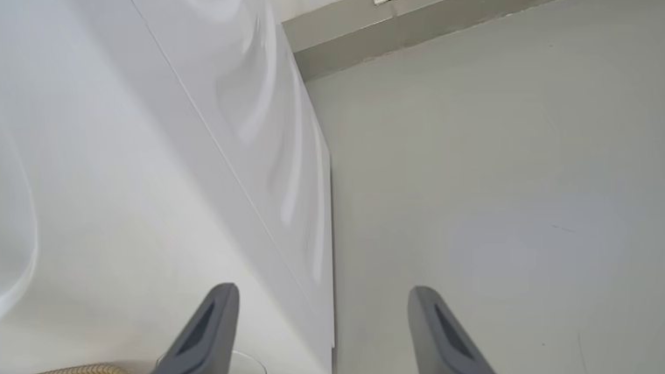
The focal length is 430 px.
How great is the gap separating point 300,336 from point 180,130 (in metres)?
0.199

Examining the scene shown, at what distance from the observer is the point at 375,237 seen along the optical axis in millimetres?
555

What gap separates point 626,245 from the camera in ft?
1.438

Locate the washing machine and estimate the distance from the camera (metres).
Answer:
[144,130], 0.230 metres

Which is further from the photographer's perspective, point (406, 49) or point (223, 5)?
point (406, 49)

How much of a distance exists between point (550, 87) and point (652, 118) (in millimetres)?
148

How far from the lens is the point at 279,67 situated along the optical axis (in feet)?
1.666

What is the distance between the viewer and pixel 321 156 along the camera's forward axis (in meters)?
0.633

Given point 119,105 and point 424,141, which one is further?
point 424,141

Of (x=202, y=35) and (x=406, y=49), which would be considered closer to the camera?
(x=202, y=35)

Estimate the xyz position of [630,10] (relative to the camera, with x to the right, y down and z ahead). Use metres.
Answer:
(0.482, -0.286, 0.751)

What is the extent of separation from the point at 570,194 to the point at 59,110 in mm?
501

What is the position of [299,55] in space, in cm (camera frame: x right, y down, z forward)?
(-6.6, -25.9, 89.1)

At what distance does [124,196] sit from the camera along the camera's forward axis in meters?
0.257

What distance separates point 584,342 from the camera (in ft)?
1.248

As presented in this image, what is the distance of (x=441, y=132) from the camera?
67.3 centimetres

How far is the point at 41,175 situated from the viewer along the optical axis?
0.247 m

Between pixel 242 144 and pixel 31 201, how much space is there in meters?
0.147
